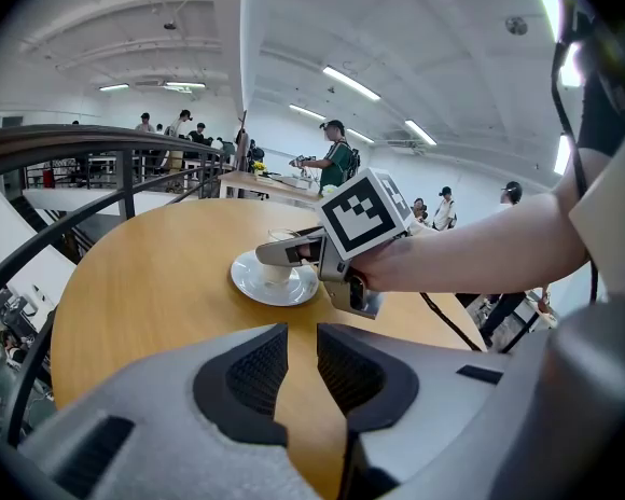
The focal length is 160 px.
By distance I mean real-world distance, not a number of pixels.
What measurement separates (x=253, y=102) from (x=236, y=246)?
261.54 inches

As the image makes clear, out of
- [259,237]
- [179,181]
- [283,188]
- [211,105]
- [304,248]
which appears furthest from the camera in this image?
[211,105]

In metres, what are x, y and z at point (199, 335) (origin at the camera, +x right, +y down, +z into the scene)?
(-0.126, 0.098, 0.148)

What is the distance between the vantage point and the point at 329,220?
155 millimetres

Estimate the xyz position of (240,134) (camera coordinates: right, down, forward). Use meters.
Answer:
(-1.131, -1.864, 2.126)

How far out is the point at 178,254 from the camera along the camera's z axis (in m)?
0.24

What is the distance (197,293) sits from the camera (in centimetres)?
19.5

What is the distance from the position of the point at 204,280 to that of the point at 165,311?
0.252ft

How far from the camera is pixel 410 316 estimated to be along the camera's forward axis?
29.8 cm

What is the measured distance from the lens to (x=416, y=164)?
4.76m

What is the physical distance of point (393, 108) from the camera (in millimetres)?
3365

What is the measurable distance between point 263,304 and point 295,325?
56mm

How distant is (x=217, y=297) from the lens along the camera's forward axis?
0.666ft

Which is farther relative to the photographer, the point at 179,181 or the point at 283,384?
the point at 179,181

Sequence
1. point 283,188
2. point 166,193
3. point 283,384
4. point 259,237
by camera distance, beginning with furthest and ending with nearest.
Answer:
point 166,193, point 283,188, point 259,237, point 283,384

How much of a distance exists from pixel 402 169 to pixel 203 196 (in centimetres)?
622.3

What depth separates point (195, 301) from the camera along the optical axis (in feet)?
0.60

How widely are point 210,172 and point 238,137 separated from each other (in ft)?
2.48

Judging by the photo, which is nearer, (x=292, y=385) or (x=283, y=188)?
(x=292, y=385)

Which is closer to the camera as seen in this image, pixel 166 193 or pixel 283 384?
pixel 283 384

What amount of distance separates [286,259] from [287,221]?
1.302 feet

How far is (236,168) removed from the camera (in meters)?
2.31

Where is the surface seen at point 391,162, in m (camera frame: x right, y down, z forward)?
(3.066, -3.341, 5.471)
